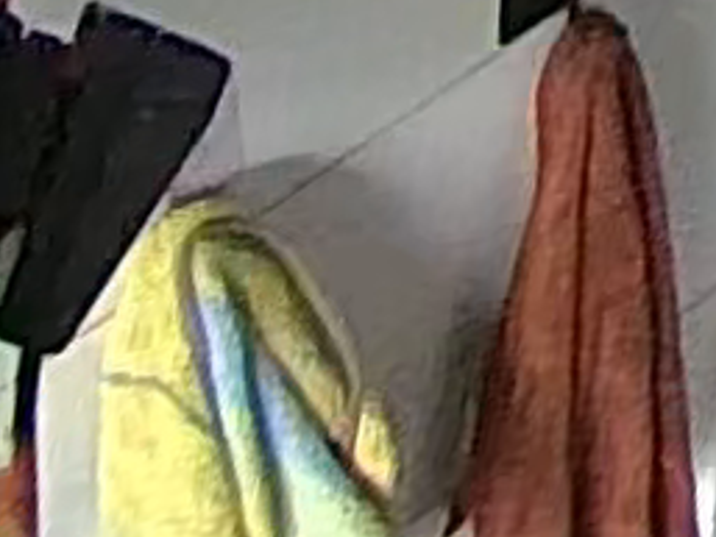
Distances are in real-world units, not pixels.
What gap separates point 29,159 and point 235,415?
0.278 m

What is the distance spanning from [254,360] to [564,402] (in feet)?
0.688

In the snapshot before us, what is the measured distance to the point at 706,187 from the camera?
926 millimetres

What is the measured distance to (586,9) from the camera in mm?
724

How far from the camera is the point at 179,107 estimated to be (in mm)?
429

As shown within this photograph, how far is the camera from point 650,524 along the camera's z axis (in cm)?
94.8

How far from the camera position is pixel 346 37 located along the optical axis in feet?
2.114

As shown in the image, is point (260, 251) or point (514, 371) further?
point (514, 371)

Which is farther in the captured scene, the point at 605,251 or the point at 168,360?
the point at 605,251

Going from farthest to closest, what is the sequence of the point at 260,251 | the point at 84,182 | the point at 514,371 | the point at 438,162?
the point at 514,371
the point at 438,162
the point at 260,251
the point at 84,182

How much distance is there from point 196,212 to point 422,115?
10.3 cm

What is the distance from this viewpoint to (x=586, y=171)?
0.747m

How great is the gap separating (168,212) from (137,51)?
210 millimetres

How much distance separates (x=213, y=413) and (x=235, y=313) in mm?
40

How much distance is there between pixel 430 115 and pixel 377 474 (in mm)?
129

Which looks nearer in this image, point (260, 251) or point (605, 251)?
point (260, 251)

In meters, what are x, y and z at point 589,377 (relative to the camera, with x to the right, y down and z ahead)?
(0.094, 0.044, 0.832)

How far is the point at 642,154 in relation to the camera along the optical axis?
0.752 m

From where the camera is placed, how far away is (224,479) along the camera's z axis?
696mm

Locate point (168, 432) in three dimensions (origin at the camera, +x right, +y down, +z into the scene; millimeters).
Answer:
(-62, 54, 680)

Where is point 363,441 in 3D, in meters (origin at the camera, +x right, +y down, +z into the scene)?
(0.002, 0.060, 0.716)

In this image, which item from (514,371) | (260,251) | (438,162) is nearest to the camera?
(260,251)

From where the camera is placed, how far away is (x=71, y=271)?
16.75 inches
